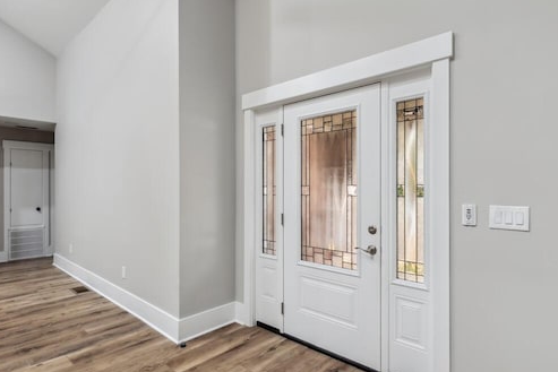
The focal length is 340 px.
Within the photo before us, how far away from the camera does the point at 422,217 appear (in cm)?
222

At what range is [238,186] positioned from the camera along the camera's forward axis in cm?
339

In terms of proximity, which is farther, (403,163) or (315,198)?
(315,198)

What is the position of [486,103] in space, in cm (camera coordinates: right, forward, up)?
(115, 189, 46)

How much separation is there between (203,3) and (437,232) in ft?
9.14

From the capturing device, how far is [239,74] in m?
3.34

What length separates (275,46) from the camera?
2985 millimetres

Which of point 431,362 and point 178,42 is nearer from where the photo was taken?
point 431,362

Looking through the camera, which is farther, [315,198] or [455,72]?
[315,198]

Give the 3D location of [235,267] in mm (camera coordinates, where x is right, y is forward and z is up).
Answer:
(-436, 3402, -820)

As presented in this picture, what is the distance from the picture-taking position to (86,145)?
4.69 m

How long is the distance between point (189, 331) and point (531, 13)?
327 cm

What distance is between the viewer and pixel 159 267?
3.21 metres

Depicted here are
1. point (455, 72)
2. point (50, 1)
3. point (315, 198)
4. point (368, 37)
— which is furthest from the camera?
point (50, 1)

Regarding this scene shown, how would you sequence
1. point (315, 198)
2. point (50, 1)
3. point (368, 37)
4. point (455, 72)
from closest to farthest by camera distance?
point (455, 72) → point (368, 37) → point (315, 198) → point (50, 1)

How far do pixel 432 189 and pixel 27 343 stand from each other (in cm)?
351

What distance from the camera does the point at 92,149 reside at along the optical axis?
4.54 metres

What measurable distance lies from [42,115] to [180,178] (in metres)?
4.22

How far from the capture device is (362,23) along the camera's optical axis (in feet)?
7.89

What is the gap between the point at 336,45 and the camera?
2557mm

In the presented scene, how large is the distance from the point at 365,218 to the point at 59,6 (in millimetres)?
4881

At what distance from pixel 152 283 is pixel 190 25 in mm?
2456

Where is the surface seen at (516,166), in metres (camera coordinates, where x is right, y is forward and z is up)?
(1.26, 1.81, 0.10)
